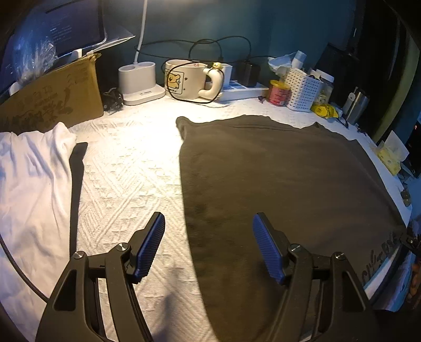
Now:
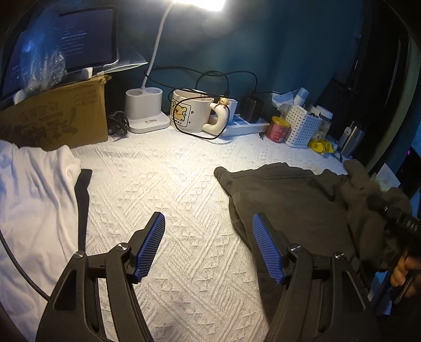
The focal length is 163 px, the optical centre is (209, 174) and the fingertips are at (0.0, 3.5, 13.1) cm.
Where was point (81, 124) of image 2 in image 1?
[76, 103]
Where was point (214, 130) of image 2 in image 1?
[210, 94]
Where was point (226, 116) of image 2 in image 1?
[221, 79]
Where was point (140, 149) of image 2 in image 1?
[134, 117]
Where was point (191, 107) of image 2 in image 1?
[184, 73]
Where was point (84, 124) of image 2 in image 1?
[78, 102]
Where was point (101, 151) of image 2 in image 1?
[96, 124]
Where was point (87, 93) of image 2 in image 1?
[79, 71]
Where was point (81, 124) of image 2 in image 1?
[75, 102]
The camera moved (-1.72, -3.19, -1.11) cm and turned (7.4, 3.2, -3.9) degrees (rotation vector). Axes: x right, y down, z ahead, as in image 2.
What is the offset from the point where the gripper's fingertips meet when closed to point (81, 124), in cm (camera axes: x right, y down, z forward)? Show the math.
Match in image 1: (76, 103)
Lens distortion: too large to triangulate
Estimated depth ≈ 21.1 cm
Right of the camera ≈ -22.4 cm
Down from the camera ≈ -8.9 cm
Offset = (right, down, depth) - fingertips = (-22.4, -8.9, 21.1) - (0.0, 3.5, 13.1) = (-22.4, -12.4, 8.0) cm
Between the fingers? no
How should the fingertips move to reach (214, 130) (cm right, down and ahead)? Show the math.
Match in image 1: (210, 94)
Lens distortion: too large to triangulate
Estimated depth ≈ 35.8 cm
Right of the camera ≈ 1.2 cm
Down from the camera ≈ -10.0 cm
Offset = (right, down, depth) - fingertips = (1.2, -10.0, 35.8) - (0.0, 3.5, 13.1) = (1.2, -13.5, 22.7) cm
Between the fingers? no
